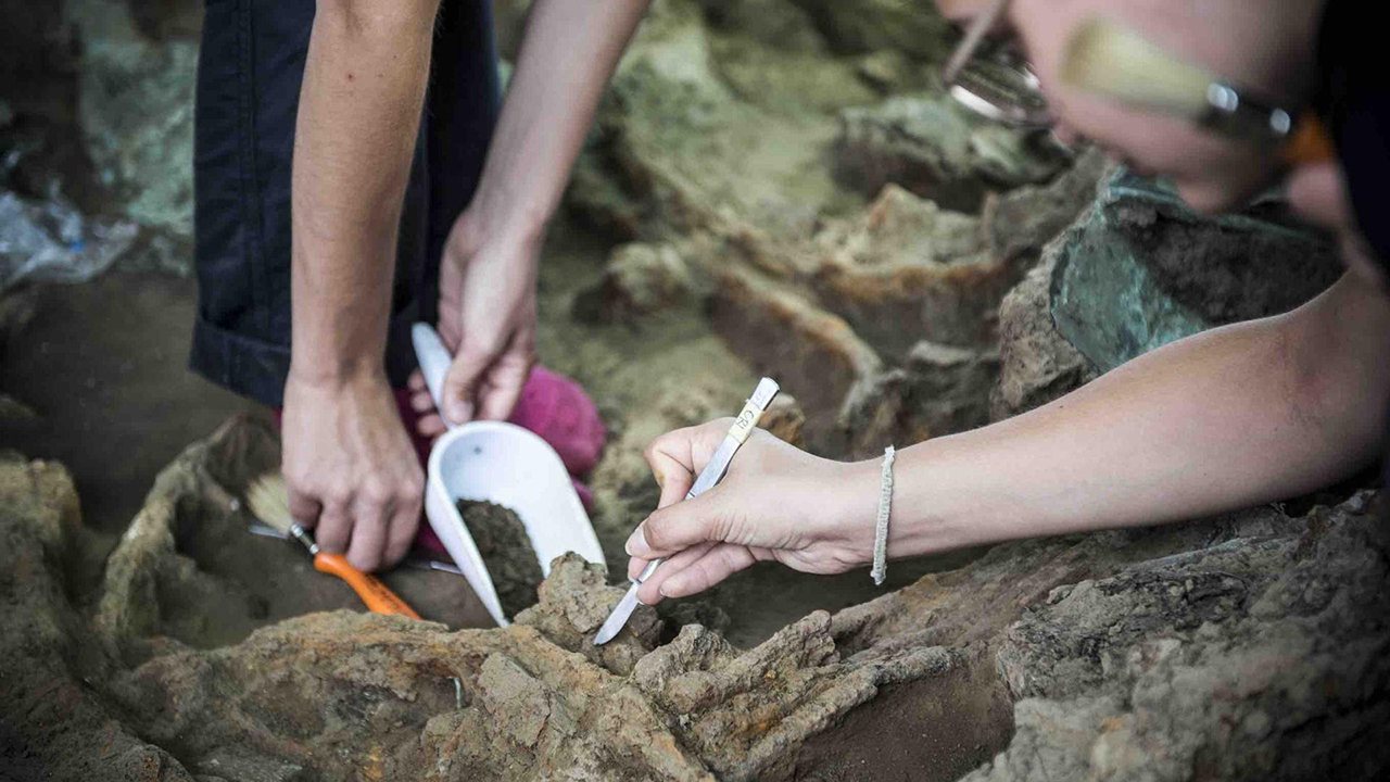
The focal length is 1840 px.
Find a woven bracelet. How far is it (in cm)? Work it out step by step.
Location: (883, 519)
Endpoints: (877, 584), (889, 445)
Span in the image = sqrt((889 - 877)**2 + (584 - 445)**2) = 140 px
Physical span ~ 6.0 cm
Depth = focal length * physical span / span in the image = 1840 * 6.0 / 140 = 78.9 cm
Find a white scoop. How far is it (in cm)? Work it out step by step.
Location: (497, 481)
Endpoints: (412, 331), (547, 574)
Span in the image = sqrt((547 - 412)**2 + (574 - 331)**2) = 278 px
Physical span ~ 14.7 cm
Depth = focal length * physical span / span in the image = 1840 * 14.7 / 278 = 97.3 cm
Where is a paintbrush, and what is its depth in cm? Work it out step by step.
Location: (1183, 90)
Endpoints: (1066, 43), (1330, 149)
Span in the image = sqrt((1330 - 1066)**2 + (149 - 43)**2) = 284 px
Physical span ~ 9.3 cm
Depth = focal length * physical span / span in the image = 1840 * 9.3 / 284 = 60.3 cm
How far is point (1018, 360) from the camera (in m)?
0.91
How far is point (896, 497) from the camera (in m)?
0.79
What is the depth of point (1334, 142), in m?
0.60
